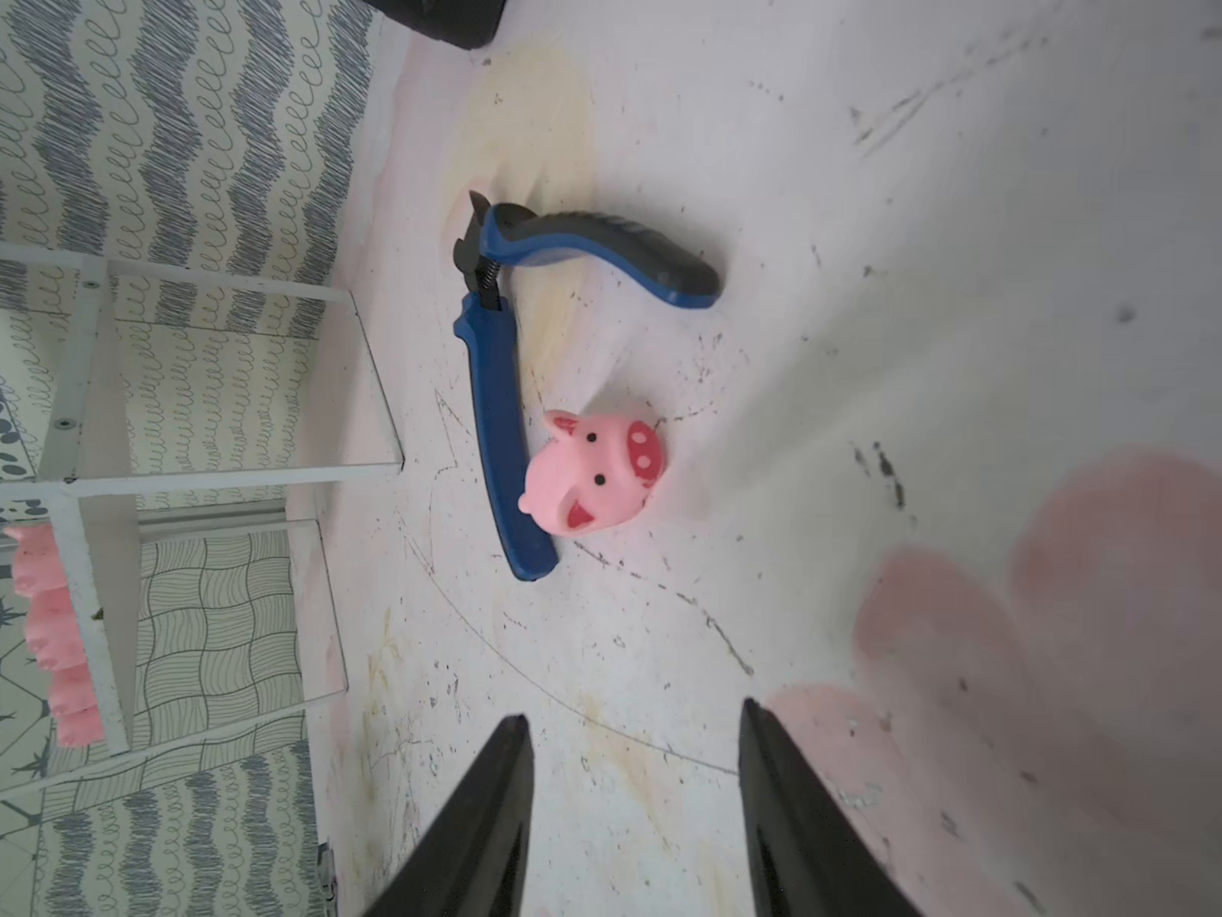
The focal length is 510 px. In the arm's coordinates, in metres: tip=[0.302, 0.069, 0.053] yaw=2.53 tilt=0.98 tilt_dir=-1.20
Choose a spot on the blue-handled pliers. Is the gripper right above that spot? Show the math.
Blue-handled pliers: at (495, 429)
Where the gripper would land: (779, 679)
Error right in the picture ≈ -0.119 m
Error up in the picture ≈ 0.060 m
Picture right, in the arm's axes = (cos(yaw), sin(yaw)) = (cos(2.53), sin(2.53)) = (-0.819, 0.574)
Picture up, in the arm's axes = (-sin(yaw), cos(yaw)) = (-0.574, -0.819)
Move = error right × picture right + error up × picture up = -0.119 × (-0.819, 0.574) + 0.060 × (-0.574, -0.819) = (0.063, -0.117) m
New position = tip + move = (0.302, 0.069) + (0.063, -0.117) = (0.365, -0.048) m
Length of the move = √(0.063² + (-0.117)²) = 0.133 m
Lined up (within 0.02 m)? 0.133 ≥ 0.02, so no
